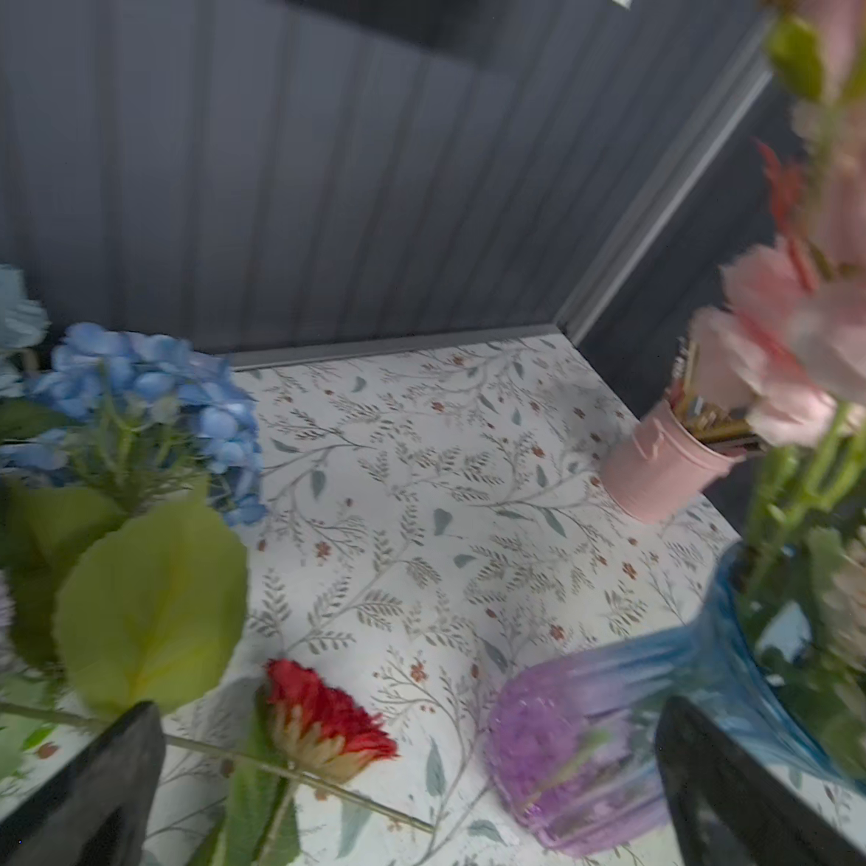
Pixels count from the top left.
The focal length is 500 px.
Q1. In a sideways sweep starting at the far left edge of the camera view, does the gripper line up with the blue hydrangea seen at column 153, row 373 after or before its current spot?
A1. before

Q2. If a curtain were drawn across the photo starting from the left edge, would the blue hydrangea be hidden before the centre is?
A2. yes

